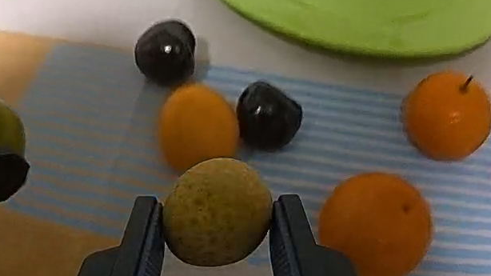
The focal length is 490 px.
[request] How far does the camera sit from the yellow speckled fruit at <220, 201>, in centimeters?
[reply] 10.5 centimetres
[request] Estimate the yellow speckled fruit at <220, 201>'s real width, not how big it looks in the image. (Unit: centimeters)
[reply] 2.4 centimetres
